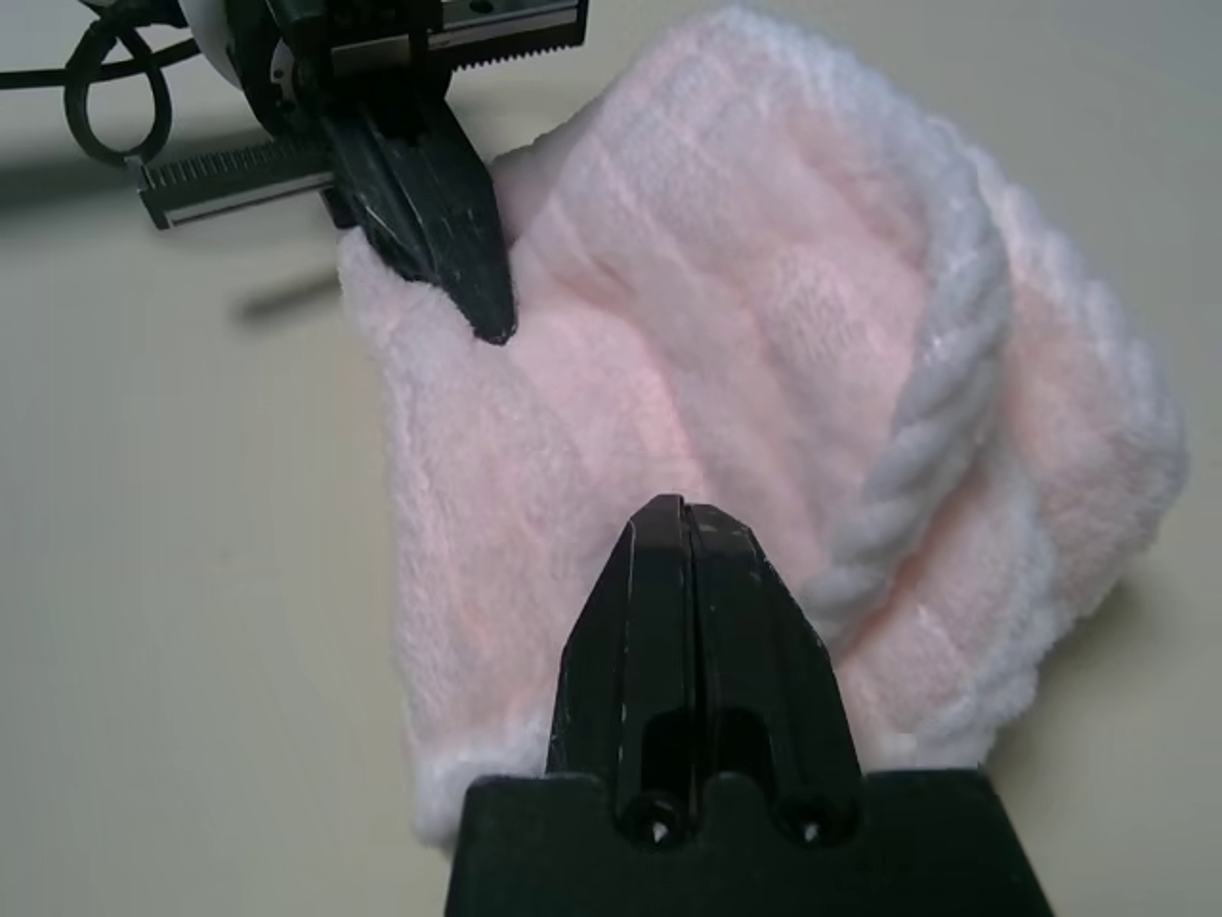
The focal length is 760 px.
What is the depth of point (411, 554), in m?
0.14
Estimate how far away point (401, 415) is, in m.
0.15
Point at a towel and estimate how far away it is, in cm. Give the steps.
Position in the image: (804, 319)
Opposite edges: (390, 458), (1141, 340)
Apparent size = √((1141 - 390)² + (458 - 340)²) = 760 px
Real size ≈ 13.0 cm
Distance from the camera = focal length · real size / apparent size = 760 · 13.0 / 760 = 13.0 cm
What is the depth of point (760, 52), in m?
0.14
